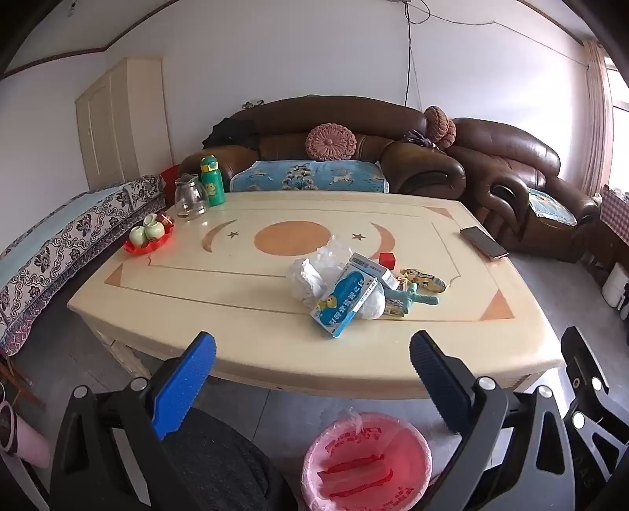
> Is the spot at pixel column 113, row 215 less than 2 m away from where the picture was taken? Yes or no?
Yes
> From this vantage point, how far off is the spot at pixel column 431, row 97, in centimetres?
152.1
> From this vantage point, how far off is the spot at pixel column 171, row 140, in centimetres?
217.1
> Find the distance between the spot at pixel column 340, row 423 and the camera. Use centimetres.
41.8
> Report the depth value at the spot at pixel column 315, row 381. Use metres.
0.335
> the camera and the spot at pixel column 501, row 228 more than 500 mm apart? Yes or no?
Yes
